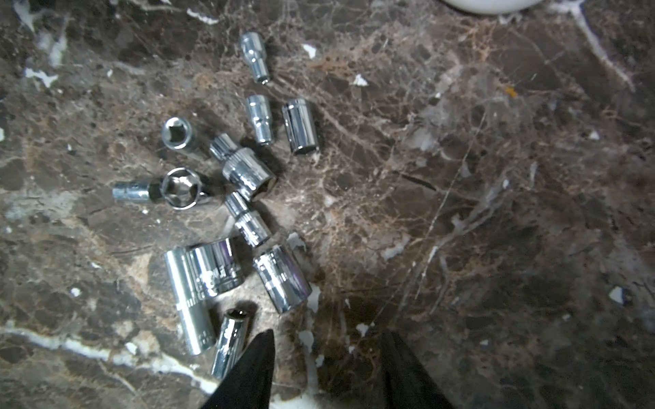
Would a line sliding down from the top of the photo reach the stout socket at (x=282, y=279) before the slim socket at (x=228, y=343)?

yes

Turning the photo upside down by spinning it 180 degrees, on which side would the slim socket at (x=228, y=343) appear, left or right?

right

